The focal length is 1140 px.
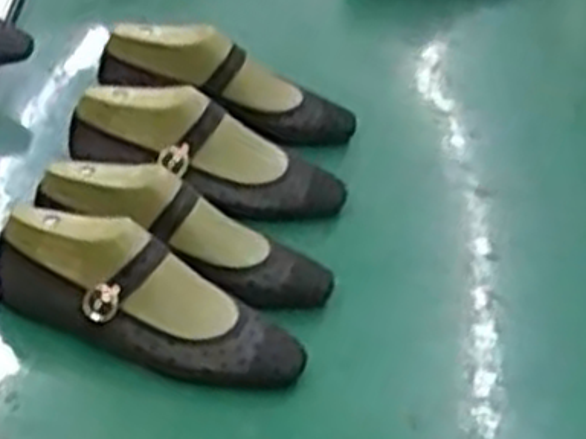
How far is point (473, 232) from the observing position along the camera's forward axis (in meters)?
1.196

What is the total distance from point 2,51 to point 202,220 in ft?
1.223

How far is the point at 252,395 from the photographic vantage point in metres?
0.943

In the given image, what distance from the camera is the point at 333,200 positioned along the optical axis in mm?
1196

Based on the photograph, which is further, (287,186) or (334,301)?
(287,186)

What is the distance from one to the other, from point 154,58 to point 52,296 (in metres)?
0.379

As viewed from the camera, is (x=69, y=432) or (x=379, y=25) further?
(x=379, y=25)

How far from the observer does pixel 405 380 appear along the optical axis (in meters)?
1.018

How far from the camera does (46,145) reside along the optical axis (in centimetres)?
133.0

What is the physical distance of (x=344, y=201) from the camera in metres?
1.202

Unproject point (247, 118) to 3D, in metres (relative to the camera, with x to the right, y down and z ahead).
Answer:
(-0.050, -0.109, 1.244)

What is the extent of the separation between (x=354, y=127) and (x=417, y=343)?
0.348 meters

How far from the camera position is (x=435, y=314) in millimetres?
1095

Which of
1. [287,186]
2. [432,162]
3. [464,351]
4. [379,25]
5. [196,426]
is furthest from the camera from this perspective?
[379,25]

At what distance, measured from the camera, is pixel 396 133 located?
1345 mm

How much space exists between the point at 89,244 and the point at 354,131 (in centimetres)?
45.2

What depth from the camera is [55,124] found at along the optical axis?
1.286 metres

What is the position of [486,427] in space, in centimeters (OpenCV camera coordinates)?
(15.9, 17.4, 97.2)

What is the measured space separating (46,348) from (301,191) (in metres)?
0.328

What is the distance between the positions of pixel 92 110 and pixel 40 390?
12.67 inches

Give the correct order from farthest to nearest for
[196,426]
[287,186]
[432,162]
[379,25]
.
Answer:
[379,25] → [432,162] → [287,186] → [196,426]

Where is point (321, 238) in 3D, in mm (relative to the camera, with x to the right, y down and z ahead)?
(26, 19, 1140)
